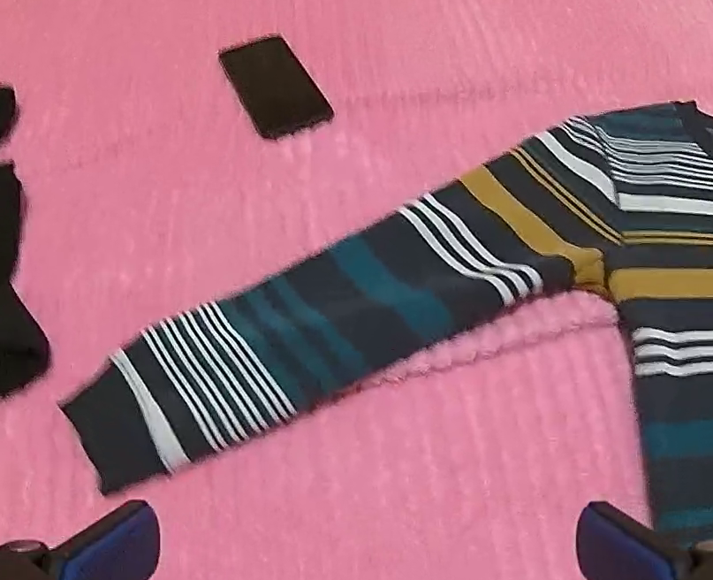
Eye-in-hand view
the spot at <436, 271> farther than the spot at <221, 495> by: 0.098 m
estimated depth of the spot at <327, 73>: 0.700 m
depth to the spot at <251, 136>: 0.646 m
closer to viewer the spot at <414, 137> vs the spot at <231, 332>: the spot at <231, 332>
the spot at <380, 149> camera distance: 0.632 m
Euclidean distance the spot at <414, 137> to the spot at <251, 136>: 0.161 m
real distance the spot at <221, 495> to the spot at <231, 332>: 0.127 m
